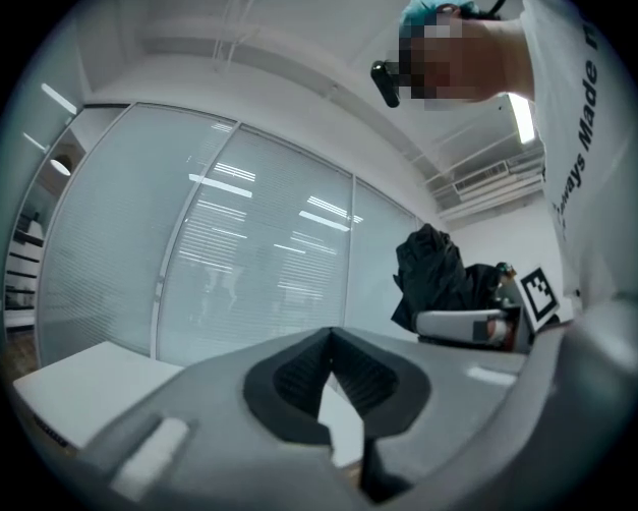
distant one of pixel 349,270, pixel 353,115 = pixel 353,115
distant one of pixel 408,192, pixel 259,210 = pixel 408,192
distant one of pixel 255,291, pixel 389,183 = pixel 389,183
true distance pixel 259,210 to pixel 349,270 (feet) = 3.1
